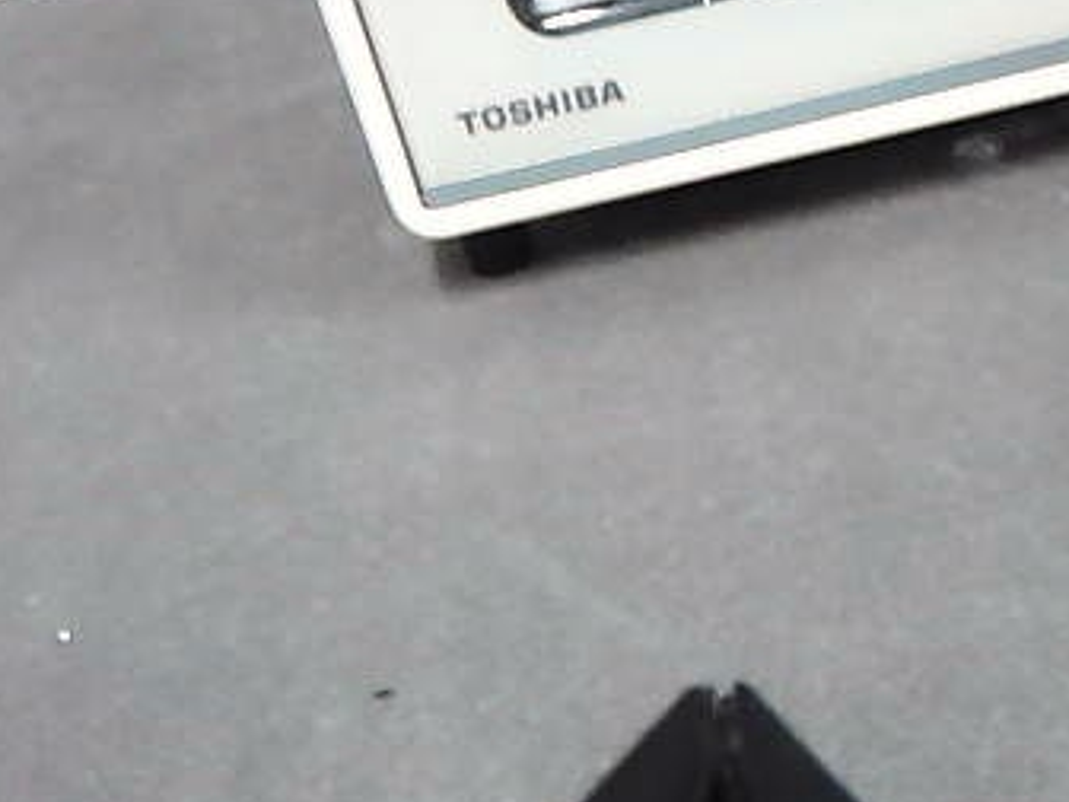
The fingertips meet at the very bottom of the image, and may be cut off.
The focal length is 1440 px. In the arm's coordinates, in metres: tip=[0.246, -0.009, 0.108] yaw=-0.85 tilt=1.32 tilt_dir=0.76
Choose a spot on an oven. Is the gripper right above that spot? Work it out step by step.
Oven: at (634, 106)
Spot straight below the gripper: below the picture
Offset right in the picture: about -0.029 m
Offset up in the picture: about 0.269 m
Picture right, in the arm's axes = (cos(yaw), sin(yaw)) = (cos(-0.85), sin(-0.85)) = (0.660, -0.751)
Picture up, in the arm's axes = (-sin(yaw), cos(yaw)) = (0.751, 0.660)
Move = offset right * picture right + offset up * picture up = -0.029 * (0.660, -0.751) + 0.269 * (0.751, 0.660) = (0.183, 0.199) m
Target = tip + move = (0.246, -0.009) + (0.183, 0.199) = (0.429, 0.190) m
Length of the move = sqrt(0.183^2 + 0.199^2) = 0.270 m
Lined up (within 0.02 m)? 0.270 >= 0.02, so no
